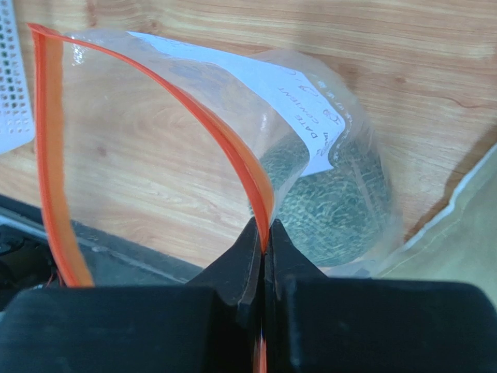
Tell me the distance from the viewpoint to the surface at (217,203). 40.7 cm
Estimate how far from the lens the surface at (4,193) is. 55.2 cm
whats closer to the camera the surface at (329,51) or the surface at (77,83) The surface at (329,51)
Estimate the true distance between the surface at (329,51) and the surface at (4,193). 54.5 cm
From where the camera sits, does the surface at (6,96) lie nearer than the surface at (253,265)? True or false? False
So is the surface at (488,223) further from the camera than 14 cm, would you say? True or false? True
